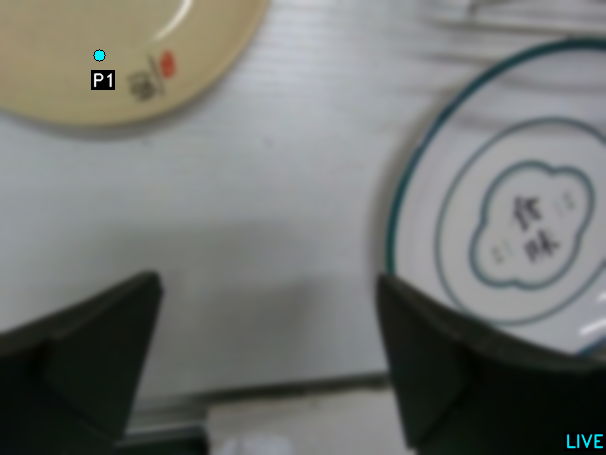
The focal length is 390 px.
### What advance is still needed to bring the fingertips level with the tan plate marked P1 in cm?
I'd say 7.1 centimeters.

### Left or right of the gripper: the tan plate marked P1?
Easy: left.

